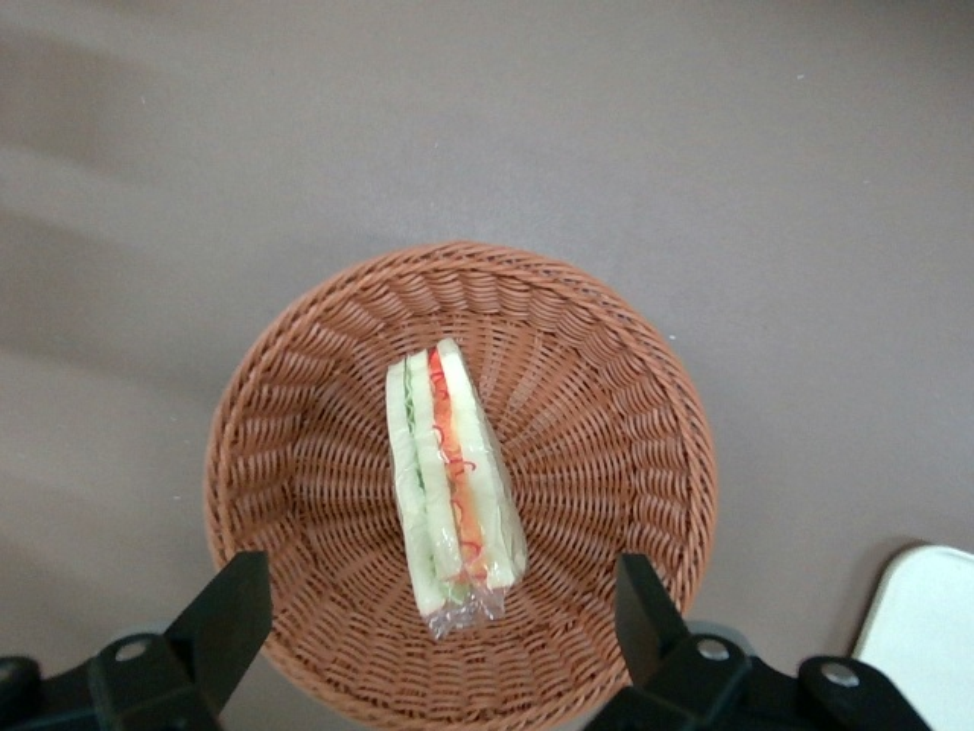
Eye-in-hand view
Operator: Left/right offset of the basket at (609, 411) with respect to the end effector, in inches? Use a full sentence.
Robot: Taken left-right from the claw, the basket at (609, 411) is located 3.5 in right.
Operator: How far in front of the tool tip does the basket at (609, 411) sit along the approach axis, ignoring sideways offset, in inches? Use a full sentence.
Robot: Along where the gripper points, the separation between its tips and the basket at (609, 411) is 8.4 in.
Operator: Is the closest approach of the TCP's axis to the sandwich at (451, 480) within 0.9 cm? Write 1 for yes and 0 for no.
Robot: 0
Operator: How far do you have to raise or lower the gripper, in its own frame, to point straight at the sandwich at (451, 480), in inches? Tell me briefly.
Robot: It's 0.8 in down in the gripper's frame.
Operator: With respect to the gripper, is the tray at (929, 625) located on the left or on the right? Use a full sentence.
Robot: To reach the tray at (929, 625), the hand has to go right.
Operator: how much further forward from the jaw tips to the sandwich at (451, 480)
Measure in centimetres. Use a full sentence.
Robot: In the gripper's forward direction, the gap from the tips to the sandwich at (451, 480) measures 12.5 cm.
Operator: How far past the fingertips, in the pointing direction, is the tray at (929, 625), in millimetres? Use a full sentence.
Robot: To be level with the tray at (929, 625), the gripper must still advance 214 mm.
